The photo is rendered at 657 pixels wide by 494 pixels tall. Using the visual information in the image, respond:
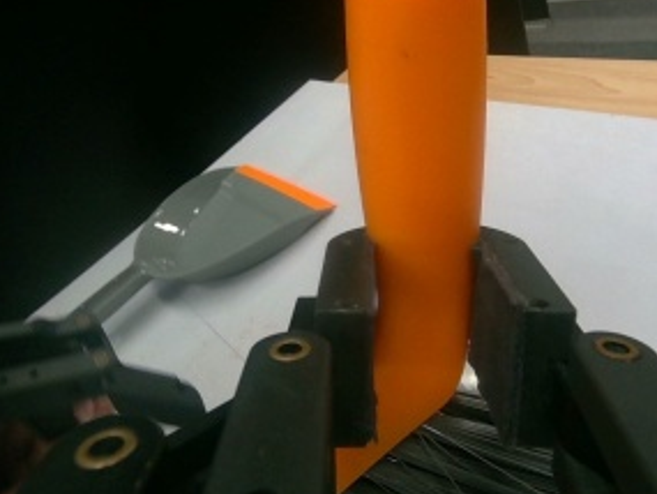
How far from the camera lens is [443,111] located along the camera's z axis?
0.273ft

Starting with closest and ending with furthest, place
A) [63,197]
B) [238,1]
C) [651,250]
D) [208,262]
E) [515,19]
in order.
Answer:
[651,250], [208,262], [63,197], [238,1], [515,19]

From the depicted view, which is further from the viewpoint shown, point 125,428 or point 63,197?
point 63,197

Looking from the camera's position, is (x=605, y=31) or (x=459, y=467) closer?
(x=459, y=467)

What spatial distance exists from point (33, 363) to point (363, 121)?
0.182m

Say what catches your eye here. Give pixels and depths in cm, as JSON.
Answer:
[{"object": "dustpan", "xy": [217, 229], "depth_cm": 49.7}]

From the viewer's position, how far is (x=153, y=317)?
44.6cm

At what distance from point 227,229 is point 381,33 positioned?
1.385 ft

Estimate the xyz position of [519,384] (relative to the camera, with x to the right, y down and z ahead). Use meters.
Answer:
(0.029, 0.021, 0.075)

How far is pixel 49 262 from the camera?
0.668 meters

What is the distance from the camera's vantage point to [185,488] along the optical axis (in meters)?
0.065

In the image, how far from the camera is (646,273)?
0.251m

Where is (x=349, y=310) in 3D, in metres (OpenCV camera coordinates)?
(0.003, 0.010, 0.076)

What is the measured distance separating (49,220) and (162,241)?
0.241m

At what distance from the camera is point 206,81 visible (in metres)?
0.740

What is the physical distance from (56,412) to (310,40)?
73.8 cm

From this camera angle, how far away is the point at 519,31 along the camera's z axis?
1.443m

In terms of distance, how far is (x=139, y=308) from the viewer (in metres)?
0.464
